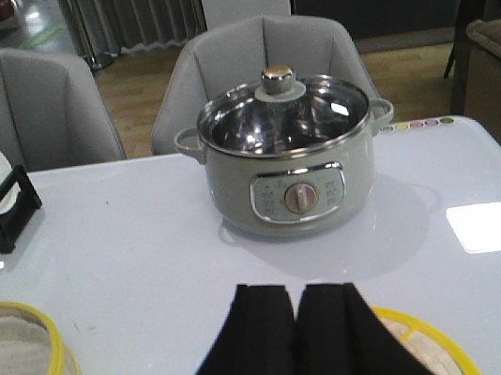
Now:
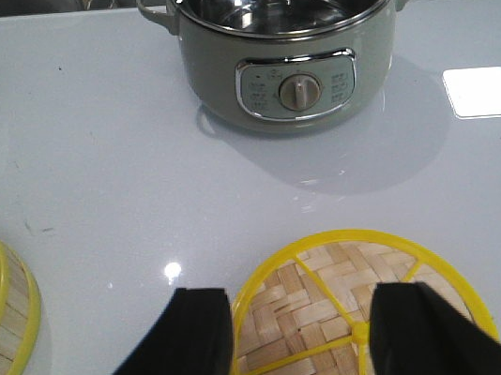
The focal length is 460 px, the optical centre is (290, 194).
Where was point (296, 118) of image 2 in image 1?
[300, 219]
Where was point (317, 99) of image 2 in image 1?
[315, 202]
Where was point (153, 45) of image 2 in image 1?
[183, 180]
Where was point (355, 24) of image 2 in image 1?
[339, 143]
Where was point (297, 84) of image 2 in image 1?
[299, 191]
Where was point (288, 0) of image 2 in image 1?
[289, 138]
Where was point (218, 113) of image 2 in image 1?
[236, 223]
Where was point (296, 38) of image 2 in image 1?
[295, 155]
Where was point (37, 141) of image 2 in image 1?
[86, 257]
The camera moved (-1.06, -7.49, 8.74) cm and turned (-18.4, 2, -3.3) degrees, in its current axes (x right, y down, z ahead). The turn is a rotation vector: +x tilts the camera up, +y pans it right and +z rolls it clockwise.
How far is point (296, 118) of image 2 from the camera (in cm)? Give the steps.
Match in image 1: (300, 219)
Lens distortion: small
Without the rotation = (300, 219) rotated by (18.4, -2, 3.3) degrees = (287, 68)
Shift in y = 68 - 118 = -50 px
Pixels from centre = 68 - 194 = -126 px
Depth = (focal length * move down - pixels from centre * move ahead) / shift = (460 * (-7.49) - (-126) * 8.74) / (-50) = (-3445.4 - (-1101.24)) / (-50) = -2344.16 / (-50) = 46.9 cm
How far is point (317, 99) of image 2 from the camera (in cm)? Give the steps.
Match in image 1: (315, 202)
Lens distortion: small
Without the rotation = (315, 202) rotated by (18.4, -2, 3.3) degrees = (303, 51)
Shift in y = 51 - 99 = -48 px
Pixels from centre = 51 - 194 = -143 px
Depth = (focal length * move down - pixels from centre * move ahead) / shift = (460 * (-7.49) - (-143) * 8.74) / (-48) = (-3445.4 - (-1249.82)) / (-48) = -2195.58 / (-48) = 45.7 cm
